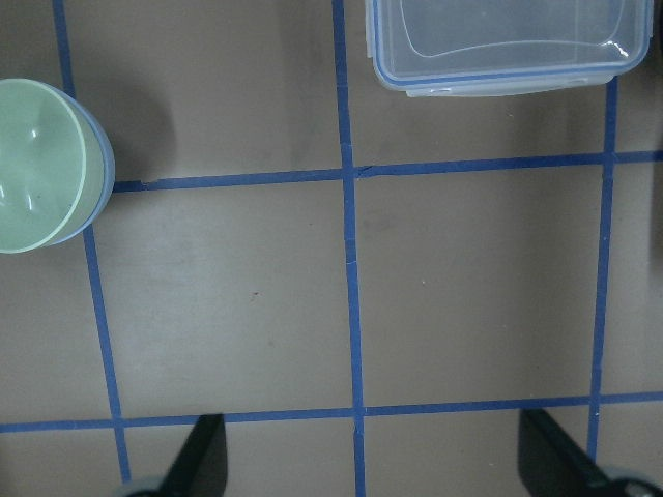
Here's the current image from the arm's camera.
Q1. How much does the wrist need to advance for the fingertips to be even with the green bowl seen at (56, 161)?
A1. 28.4 cm or so.

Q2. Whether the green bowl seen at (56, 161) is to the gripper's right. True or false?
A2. False

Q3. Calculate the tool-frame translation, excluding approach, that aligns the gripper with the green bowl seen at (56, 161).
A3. Move 26.2 cm to the left and 10.6 cm up.

